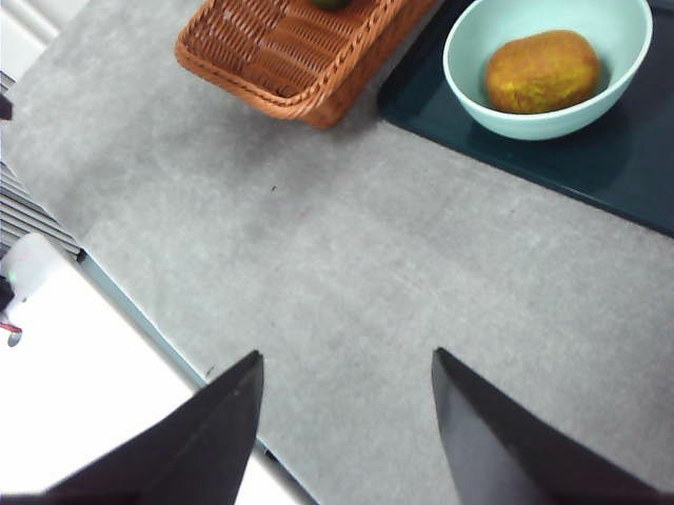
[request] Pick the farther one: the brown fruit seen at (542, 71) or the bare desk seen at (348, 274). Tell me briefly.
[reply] The bare desk, it's more distant.
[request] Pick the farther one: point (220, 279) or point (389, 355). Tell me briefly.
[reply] Point (220, 279), it's more distant.
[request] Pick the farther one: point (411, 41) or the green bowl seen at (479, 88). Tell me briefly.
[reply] Point (411, 41), it's more distant.
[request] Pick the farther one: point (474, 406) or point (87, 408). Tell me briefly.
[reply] Point (87, 408), it's more distant.
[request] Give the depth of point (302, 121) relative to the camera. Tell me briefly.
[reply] Close to 426 mm.
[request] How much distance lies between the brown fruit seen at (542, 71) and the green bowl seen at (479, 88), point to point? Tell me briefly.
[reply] They're about 50 mm apart.
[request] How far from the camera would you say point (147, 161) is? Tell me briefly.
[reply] I'd estimate 483 mm.
